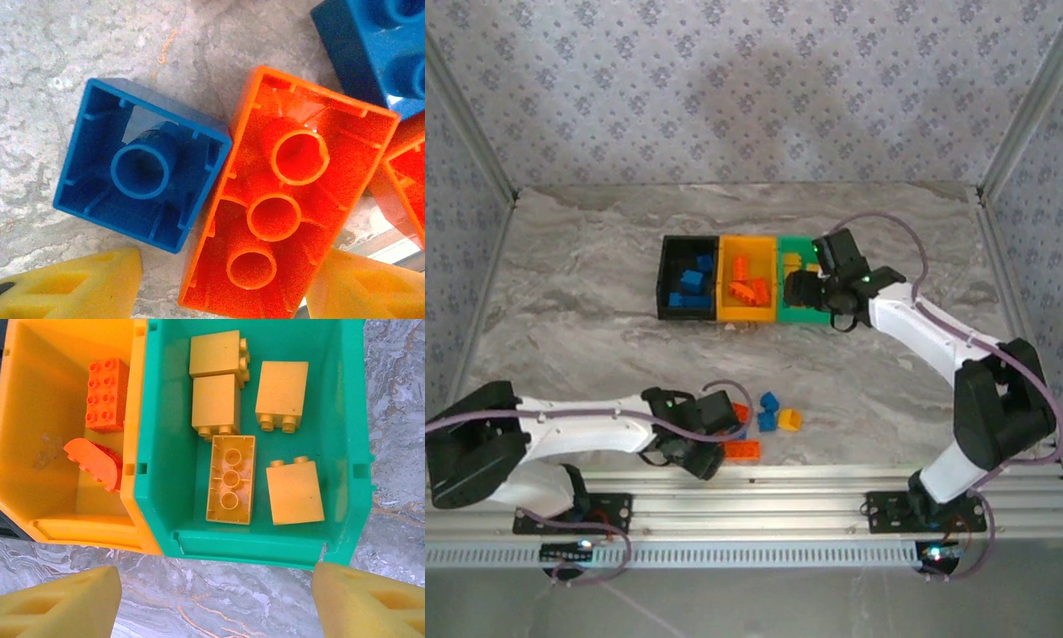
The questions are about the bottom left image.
Left of the end effector or right of it, where's the yellow-orange bin at (x=73, y=524)?
Left.

State the lateral offset of the green bin at (x=245, y=546) with respect to the gripper tips. Answer in cm. Roughly is fine.
2 centimeters right.

Is the gripper going to be short of the green bin at (x=245, y=546) even after moving 10 centimeters in the direction it points? Reply YES or NO.
NO.

